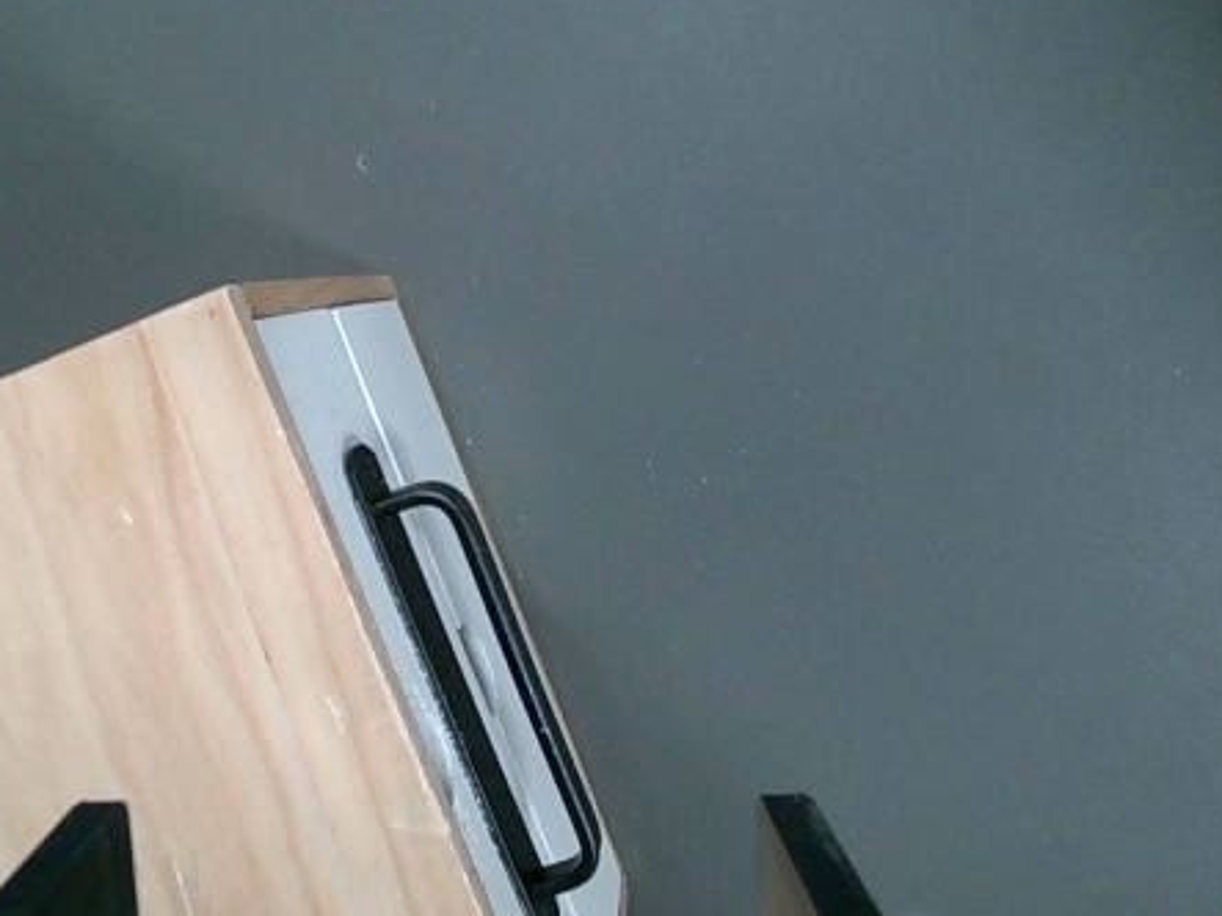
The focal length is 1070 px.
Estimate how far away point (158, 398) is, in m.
0.34
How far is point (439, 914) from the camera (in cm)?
35.9
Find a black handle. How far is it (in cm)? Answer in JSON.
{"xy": [542, 881], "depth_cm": 40.9}
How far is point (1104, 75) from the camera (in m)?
0.48
